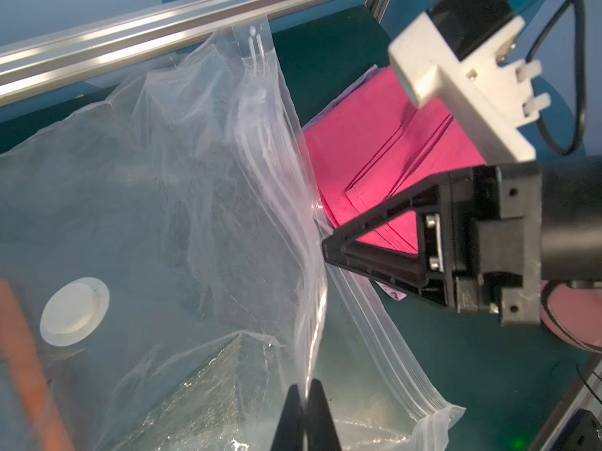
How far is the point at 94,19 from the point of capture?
302 millimetres

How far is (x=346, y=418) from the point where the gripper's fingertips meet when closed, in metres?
0.264

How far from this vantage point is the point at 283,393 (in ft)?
0.917

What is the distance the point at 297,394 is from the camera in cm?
8.1

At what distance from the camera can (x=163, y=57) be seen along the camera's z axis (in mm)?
372

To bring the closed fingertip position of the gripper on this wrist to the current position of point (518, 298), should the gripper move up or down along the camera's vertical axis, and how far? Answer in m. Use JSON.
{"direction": "up", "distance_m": 0.023}

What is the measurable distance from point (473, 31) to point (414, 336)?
1.076ft

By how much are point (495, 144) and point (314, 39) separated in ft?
1.381

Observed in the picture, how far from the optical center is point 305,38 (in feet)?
1.453

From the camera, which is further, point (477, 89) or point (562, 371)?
point (562, 371)

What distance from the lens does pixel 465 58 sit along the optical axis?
122 millimetres

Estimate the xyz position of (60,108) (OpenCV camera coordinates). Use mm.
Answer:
(-305, -140, 330)

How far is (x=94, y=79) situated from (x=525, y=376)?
715mm

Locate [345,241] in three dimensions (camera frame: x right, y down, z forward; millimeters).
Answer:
(29, 10, 160)

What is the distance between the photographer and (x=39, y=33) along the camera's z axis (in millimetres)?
284

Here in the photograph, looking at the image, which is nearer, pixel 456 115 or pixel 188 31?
pixel 456 115

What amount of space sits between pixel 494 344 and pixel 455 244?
0.354 meters

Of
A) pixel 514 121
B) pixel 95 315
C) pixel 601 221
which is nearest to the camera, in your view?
pixel 601 221

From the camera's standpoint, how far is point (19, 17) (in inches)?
10.52

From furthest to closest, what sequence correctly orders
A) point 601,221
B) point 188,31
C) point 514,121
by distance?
point 188,31 → point 514,121 → point 601,221

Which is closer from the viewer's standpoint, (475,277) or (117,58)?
(475,277)

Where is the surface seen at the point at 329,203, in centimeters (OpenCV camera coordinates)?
(3.8, -2.6, 33.5)

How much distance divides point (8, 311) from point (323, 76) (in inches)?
19.30

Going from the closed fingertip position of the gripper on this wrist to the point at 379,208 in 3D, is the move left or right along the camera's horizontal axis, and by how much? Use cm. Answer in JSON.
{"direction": "right", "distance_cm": 4.4}

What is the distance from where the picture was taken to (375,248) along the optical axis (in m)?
0.158

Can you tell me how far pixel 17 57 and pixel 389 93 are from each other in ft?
1.439

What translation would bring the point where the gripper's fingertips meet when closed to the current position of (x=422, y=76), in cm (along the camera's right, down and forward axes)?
(6.0, -12.4, 3.6)
